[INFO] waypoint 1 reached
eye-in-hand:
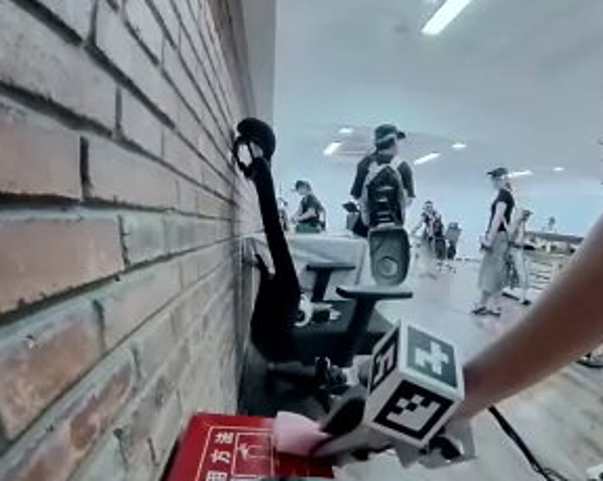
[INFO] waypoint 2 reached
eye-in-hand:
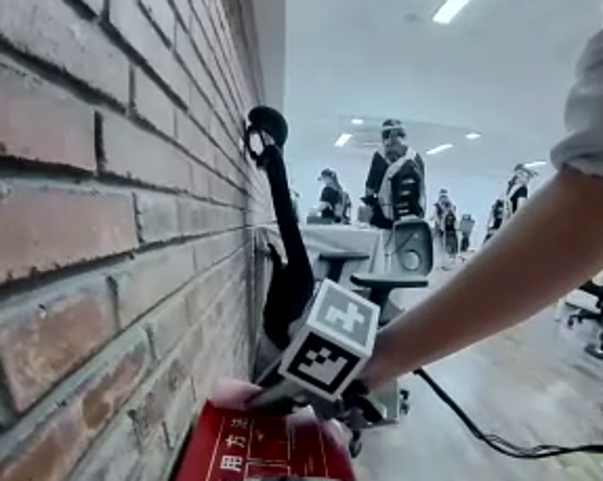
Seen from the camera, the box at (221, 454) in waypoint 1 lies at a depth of 0.31 m.
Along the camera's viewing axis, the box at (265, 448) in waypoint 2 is 0.31 m out.
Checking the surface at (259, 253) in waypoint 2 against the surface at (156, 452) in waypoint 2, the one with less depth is the surface at (156, 452) in waypoint 2.
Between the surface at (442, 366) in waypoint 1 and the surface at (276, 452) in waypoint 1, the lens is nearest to the surface at (442, 366) in waypoint 1.
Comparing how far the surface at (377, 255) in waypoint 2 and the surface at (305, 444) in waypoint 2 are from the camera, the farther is the surface at (377, 255) in waypoint 2.
